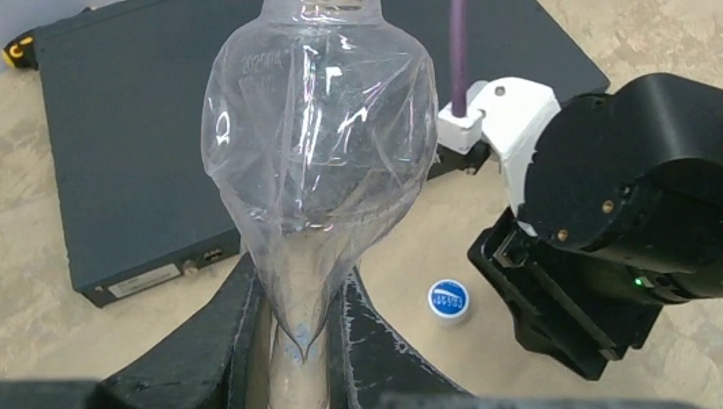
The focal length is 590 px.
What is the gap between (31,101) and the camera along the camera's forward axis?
0.552 m

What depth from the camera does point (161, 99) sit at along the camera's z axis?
48.8cm

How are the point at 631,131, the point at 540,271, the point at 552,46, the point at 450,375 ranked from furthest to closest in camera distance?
1. the point at 552,46
2. the point at 450,375
3. the point at 540,271
4. the point at 631,131

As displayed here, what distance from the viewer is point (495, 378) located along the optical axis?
0.411 metres

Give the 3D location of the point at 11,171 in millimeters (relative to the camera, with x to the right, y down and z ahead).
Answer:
(-315, -29, 511)

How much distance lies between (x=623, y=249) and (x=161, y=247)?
0.317 m

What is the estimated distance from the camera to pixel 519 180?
0.928 feet

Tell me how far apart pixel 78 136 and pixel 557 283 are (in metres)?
0.386

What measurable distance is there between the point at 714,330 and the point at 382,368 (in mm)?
425

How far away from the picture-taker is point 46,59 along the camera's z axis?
518 mm

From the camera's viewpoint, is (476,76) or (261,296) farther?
(476,76)

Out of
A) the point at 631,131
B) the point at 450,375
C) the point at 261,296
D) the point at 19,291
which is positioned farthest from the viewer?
the point at 19,291

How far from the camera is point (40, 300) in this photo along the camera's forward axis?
0.449 m

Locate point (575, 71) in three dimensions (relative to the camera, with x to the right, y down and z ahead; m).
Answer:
(0.176, -0.110, 0.485)

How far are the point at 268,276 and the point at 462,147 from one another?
204mm

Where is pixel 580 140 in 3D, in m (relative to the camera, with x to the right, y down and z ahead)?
(0.079, -0.023, 0.215)

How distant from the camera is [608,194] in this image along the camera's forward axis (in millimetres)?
199

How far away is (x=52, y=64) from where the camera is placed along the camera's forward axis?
0.514 m

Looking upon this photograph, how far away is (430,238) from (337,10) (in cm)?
36.3

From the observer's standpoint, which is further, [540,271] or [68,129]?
[68,129]

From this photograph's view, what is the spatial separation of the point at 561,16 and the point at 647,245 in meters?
0.436

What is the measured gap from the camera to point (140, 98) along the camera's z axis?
490 mm

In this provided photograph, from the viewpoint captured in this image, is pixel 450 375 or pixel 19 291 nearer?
pixel 450 375
